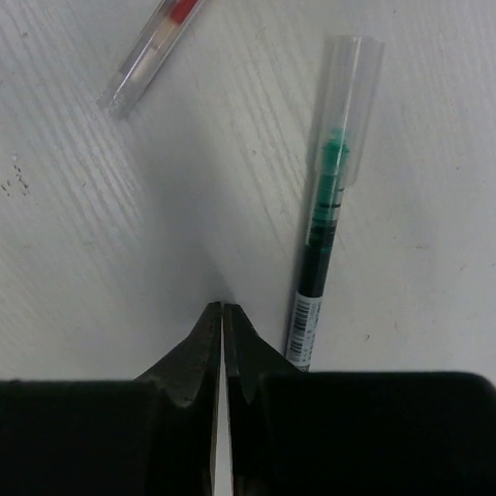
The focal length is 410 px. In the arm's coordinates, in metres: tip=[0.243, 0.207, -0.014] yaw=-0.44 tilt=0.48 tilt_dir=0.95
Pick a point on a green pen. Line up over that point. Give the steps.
Green pen: at (331, 196)
Spot straight below the gripper: (220, 310)
Error right in the picture ~ 0.037 m
Error up in the picture ~ 0.044 m
Picture right, in the arm's axes = (cos(yaw), sin(yaw)) = (cos(-0.44), sin(-0.44)) = (0.905, -0.426)
Picture up, in the arm's axes = (-sin(yaw), cos(yaw)) = (0.426, 0.905)
Move = error right * picture right + error up * picture up = 0.037 * (0.905, -0.426) + 0.044 * (0.426, 0.905) = (0.052, 0.024) m
Goal = tip + move = (0.243, 0.207) + (0.052, 0.024) = (0.295, 0.231) m
Distance to move = sqrt(0.052**2 + 0.024**2) = 0.057 m
Already lined up (within 0.02 m)? 0.057 >= 0.02, so no
